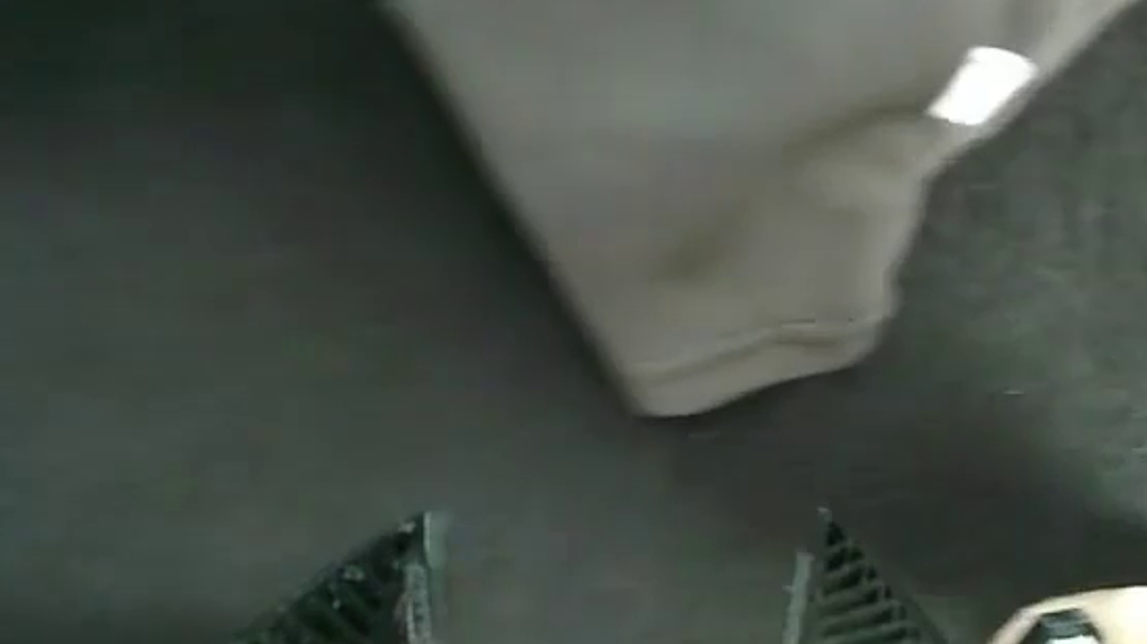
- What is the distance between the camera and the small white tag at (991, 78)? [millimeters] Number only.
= 200
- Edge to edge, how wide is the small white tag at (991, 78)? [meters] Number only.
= 0.013
